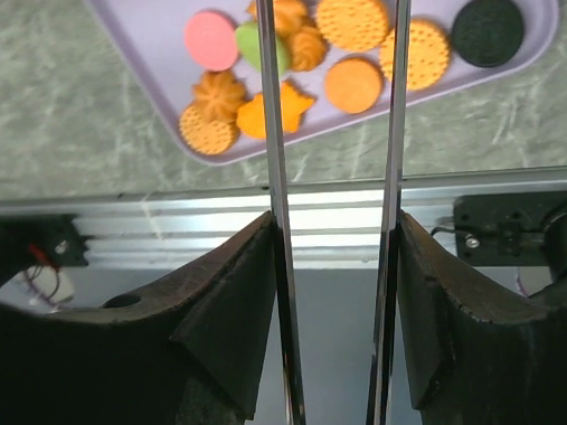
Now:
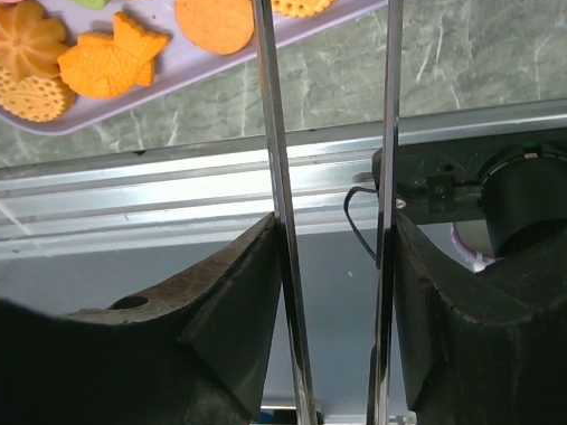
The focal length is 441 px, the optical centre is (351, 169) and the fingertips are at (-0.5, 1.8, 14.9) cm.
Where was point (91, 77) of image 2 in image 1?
[256, 124]
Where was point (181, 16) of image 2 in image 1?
[328, 85]
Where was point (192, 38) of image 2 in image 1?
[332, 101]
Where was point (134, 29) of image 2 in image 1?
[294, 92]
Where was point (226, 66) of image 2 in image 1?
[351, 122]
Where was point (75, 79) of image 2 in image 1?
[246, 124]
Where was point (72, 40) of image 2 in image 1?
[249, 98]
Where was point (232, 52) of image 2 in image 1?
[358, 112]
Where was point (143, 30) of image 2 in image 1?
[299, 93]
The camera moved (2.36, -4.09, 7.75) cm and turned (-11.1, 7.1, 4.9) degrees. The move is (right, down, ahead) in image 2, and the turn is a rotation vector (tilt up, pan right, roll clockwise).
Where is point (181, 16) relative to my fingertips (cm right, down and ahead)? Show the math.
Match in image 1: (328, 85)
Lens distortion: small
With the camera's turn undone = (328, 85) rotated by (11.1, -7.1, -4.9) degrees = (258, -5)
Disparity in x = 258 − 181 = 77 px
Pixels from centre = 258 − 351 = -93 px
Depth = (focal length × move right − pixels from centre × move ahead) ÷ disparity = (441 × 2.36 − (-93) × 7.75) ÷ 77 = (1040.76 − (-720.75)) ÷ 77 = 1761.51 ÷ 77 = 22.9 cm
Right of the camera = (x − centre x) × depth ÷ focal length = (181 − 351) × 22.9 ÷ 441 = -8.8 cm
Down from the camera = (y − centre y) × depth ÷ focal length = (16 − 169) × 22.9 ÷ 441 = -7.9 cm
Offset = (right, down, depth) − fingertips = (-8.8, -7.9, 22.9) − (-0.5, 1.8, 14.9) = (-8.3, -9.7, 8.0) cm
Between the fingers? no
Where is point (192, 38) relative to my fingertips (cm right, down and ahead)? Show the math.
Match in image 1: (332, 101)
Lens distortion: small
With the camera's turn undone = (332, 101) rotated by (11.1, -7.1, -4.9) degrees = (264, 12)
Disparity in x = 264 − 192 = 72 px
Pixels from centre = 264 − 351 = -87 px
Depth = (focal length × move right − pixels from centre × move ahead) ÷ disparity = (441 × 2.36 − (-87) × 7.75) ÷ 72 = (1040.76 − (-674.25)) ÷ 72 = 1715.01 ÷ 72 = 23.8 cm
Right of the camera = (x − centre x) × depth ÷ focal length = (192 − 351) × 23.8 ÷ 441 = -8.6 cm
Down from the camera = (y − centre y) × depth ÷ focal length = (38 − 169) × 23.8 ÷ 441 = -7.1 cm
Offset = (right, down, depth) − fingertips = (-8.6, -7.1, 23.8) − (-0.5, 1.8, 14.9) = (-8.1, -8.9, 8.9) cm
Between the fingers? no
